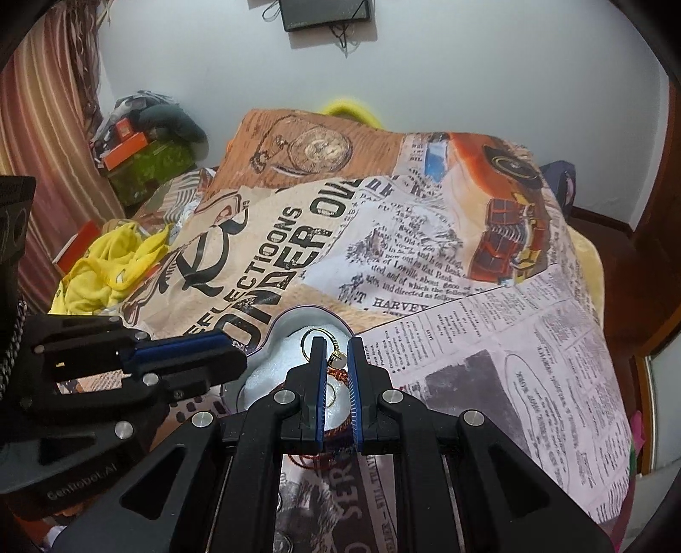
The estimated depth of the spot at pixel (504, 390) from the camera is 14.6 centimeters.
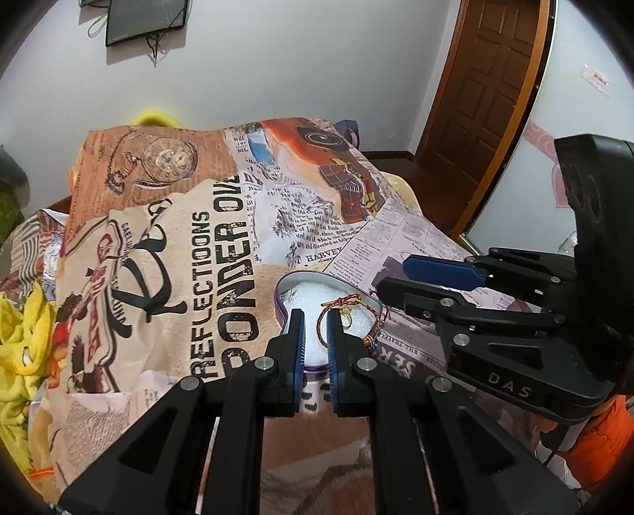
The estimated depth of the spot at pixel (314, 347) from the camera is 19.0 centimeters.
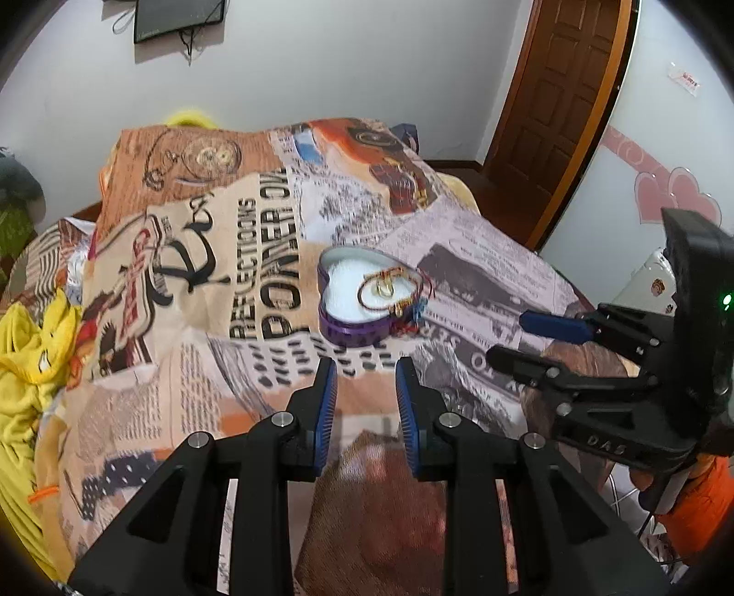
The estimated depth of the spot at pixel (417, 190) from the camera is 47.8 centimeters.
